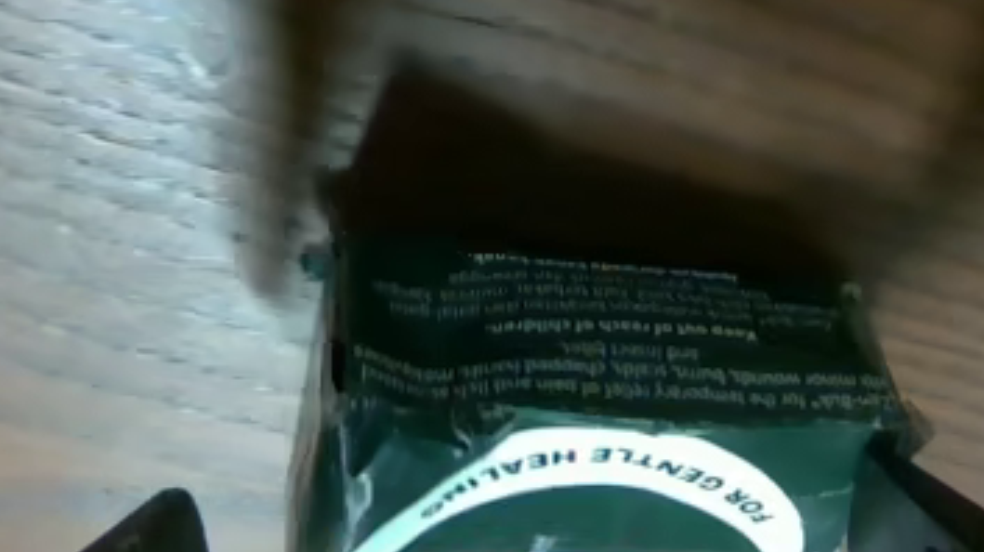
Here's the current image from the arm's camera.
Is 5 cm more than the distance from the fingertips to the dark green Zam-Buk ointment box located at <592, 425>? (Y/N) Y
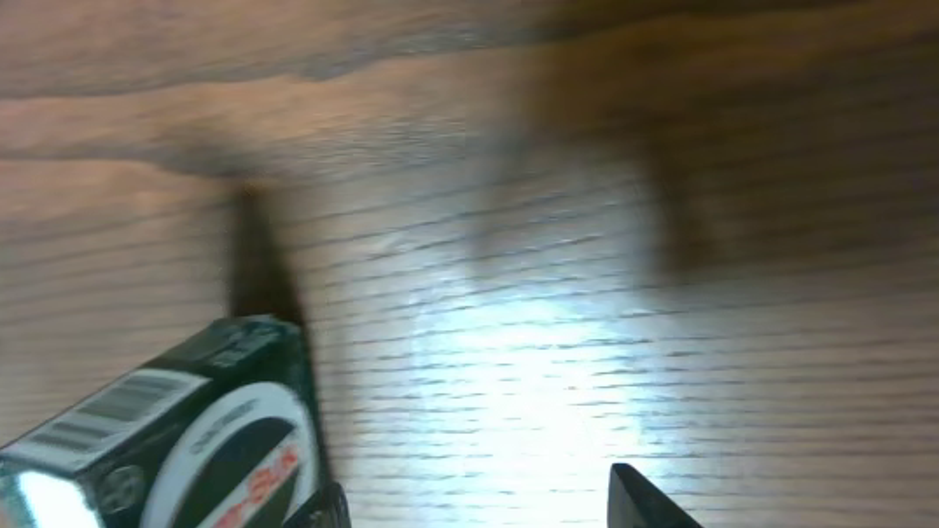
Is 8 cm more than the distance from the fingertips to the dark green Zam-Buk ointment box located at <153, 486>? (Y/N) Y
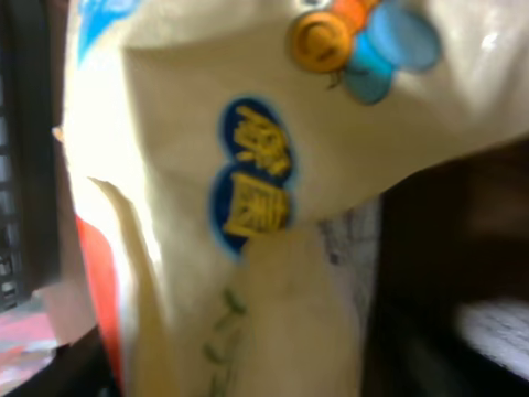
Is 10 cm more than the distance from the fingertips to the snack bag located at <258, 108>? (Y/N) Y
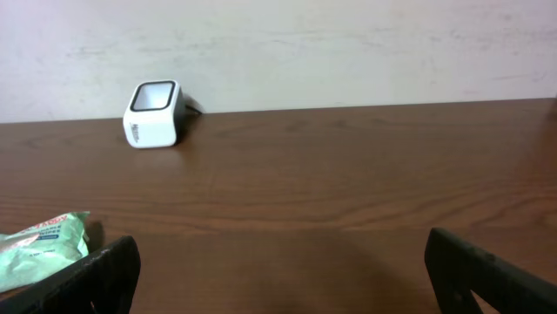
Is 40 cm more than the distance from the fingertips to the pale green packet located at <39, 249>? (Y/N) Y
